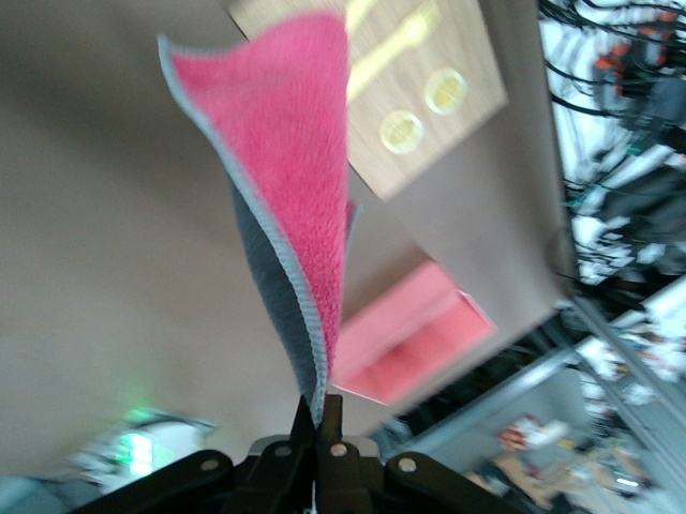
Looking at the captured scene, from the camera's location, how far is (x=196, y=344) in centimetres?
74.4

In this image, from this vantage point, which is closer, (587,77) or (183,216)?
(183,216)

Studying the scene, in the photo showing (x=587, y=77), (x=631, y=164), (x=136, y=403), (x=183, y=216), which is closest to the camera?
(x=183, y=216)

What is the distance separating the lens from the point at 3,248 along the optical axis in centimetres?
49.0

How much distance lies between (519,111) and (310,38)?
555 mm

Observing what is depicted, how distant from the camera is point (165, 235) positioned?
1.851 ft

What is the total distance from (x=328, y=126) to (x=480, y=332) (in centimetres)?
89.3

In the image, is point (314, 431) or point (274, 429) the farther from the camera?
point (274, 429)

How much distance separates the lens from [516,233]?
90.5 centimetres

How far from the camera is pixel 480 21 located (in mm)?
524

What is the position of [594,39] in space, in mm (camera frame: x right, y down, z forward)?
(372, -334, 617)

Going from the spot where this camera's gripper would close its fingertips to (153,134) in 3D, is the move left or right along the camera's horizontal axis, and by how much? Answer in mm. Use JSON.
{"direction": "left", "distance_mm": 208}

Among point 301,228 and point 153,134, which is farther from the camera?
point 153,134

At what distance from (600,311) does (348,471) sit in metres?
1.385

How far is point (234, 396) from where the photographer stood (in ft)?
2.997

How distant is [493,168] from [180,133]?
0.519 meters

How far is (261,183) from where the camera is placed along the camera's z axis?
0.138 metres

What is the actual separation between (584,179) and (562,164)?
0.346ft

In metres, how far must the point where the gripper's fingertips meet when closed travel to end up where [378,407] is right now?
1.163

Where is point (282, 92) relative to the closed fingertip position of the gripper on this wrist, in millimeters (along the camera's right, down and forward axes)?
(-16, -132, 6)

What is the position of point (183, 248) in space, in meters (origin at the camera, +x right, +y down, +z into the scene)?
(-0.232, -0.018, 0.591)

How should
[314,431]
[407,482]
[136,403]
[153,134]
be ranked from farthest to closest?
[136,403], [153,134], [314,431], [407,482]

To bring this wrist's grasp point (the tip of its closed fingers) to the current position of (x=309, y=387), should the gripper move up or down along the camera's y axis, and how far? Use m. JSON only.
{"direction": "up", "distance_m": 0.019}

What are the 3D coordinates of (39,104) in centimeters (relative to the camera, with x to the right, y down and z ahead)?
(-30.3, -15.5, 40.6)

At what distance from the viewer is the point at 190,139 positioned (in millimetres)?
488

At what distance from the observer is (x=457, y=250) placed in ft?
2.817

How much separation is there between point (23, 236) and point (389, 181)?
19.31 inches
